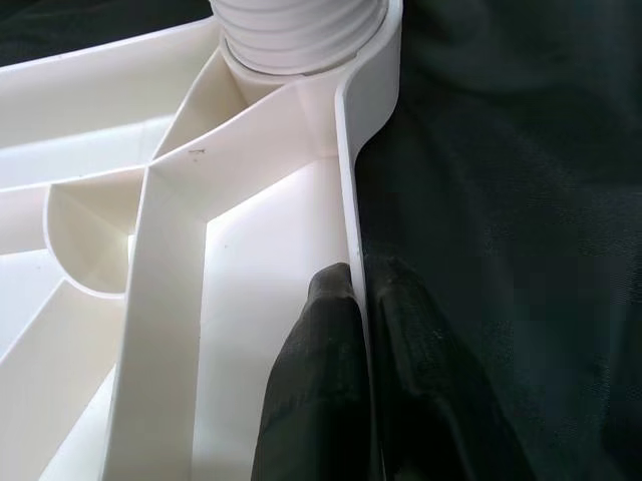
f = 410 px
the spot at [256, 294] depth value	13 cm
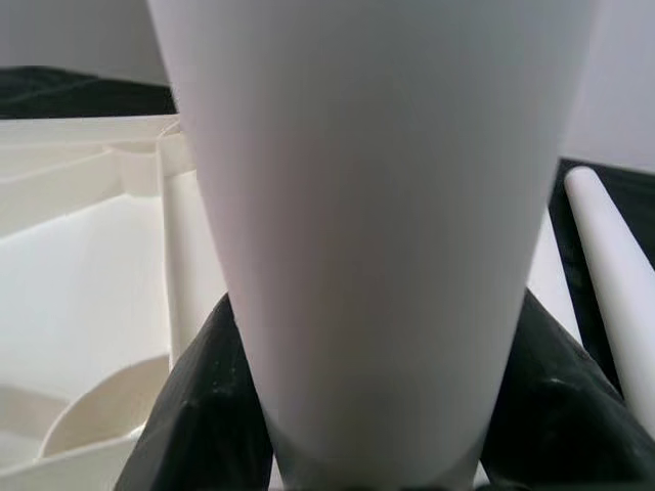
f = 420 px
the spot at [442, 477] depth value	6 cm
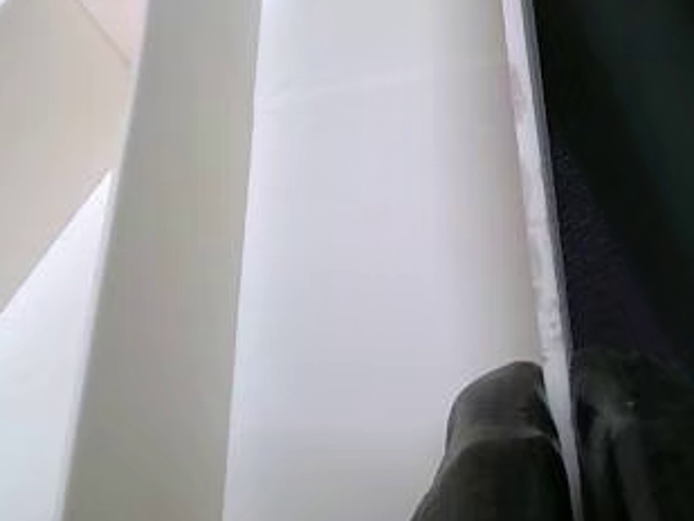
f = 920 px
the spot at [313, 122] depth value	18 cm
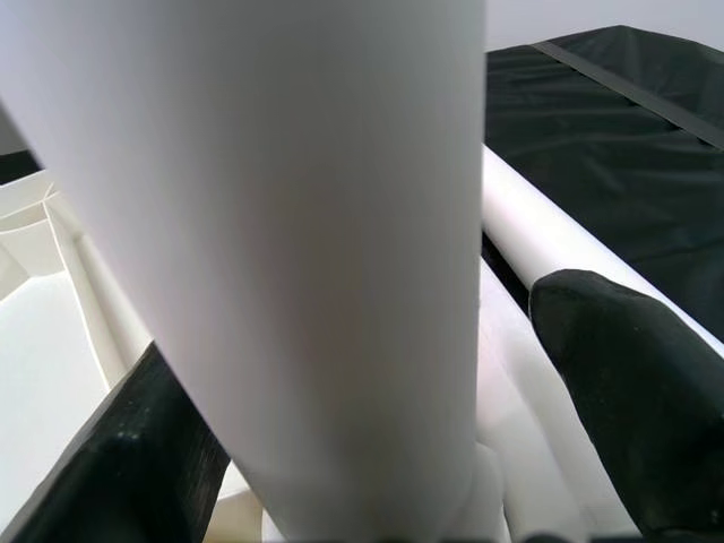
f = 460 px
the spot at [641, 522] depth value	7 cm
